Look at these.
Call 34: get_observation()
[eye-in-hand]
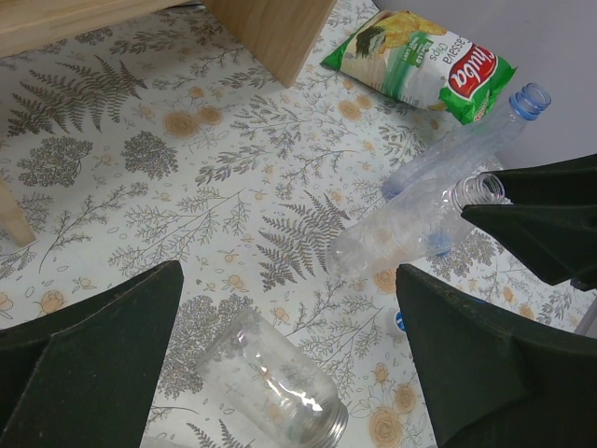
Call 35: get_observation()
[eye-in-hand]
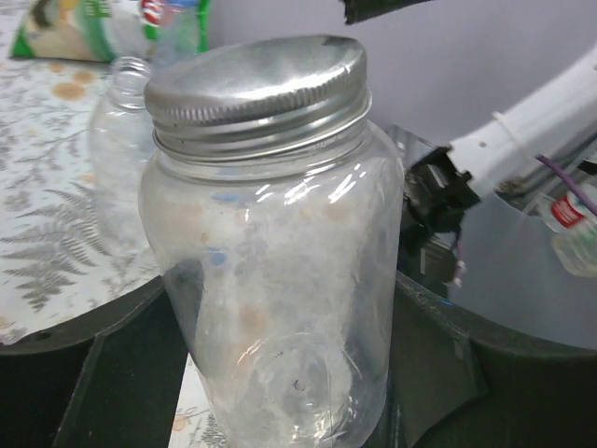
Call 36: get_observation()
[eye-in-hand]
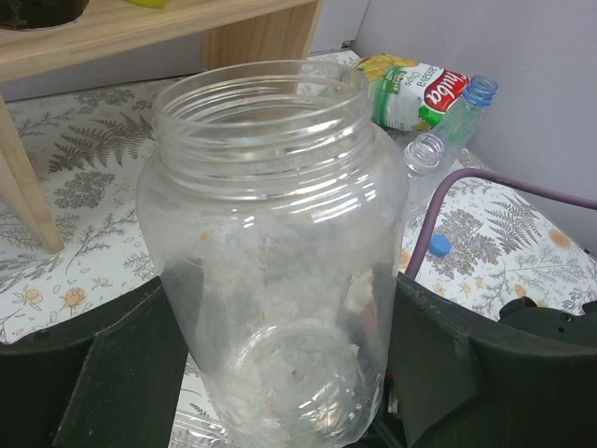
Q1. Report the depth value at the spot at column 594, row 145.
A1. The spot at column 594, row 145 has a depth from the camera of 60cm.

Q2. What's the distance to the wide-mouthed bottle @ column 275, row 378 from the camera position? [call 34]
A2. The wide-mouthed bottle @ column 275, row 378 is at a depth of 32cm.

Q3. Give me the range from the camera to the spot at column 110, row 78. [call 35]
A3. In camera coordinates, the spot at column 110, row 78 has a depth of 25cm.

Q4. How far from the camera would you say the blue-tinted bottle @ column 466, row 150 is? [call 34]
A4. The distance between the lens and the blue-tinted bottle @ column 466, row 150 is 41cm.

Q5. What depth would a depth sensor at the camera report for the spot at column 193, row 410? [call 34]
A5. In camera coordinates, the spot at column 193, row 410 has a depth of 32cm.

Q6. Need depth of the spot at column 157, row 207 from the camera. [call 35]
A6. The depth of the spot at column 157, row 207 is 8cm.

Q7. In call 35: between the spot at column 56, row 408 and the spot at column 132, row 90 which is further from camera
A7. Of the spot at column 56, row 408 and the spot at column 132, row 90, the one with the larger depth is the spot at column 132, row 90.

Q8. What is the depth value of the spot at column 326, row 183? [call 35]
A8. From where the picture was taken, the spot at column 326, row 183 is about 7cm away.

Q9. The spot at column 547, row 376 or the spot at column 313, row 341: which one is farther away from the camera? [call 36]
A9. Of the spot at column 547, row 376 and the spot at column 313, row 341, the one sitting further away is the spot at column 313, row 341.

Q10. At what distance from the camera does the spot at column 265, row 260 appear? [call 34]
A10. The estimated depth of the spot at column 265, row 260 from the camera is 41cm.

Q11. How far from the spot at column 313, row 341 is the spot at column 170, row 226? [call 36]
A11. Between the spot at column 170, row 226 and the spot at column 313, row 341, the distance is 5cm.

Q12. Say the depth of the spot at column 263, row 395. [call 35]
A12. The range from the camera to the spot at column 263, row 395 is 10cm.

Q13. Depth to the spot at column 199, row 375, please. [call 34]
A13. The camera is separated from the spot at column 199, row 375 by 34cm.

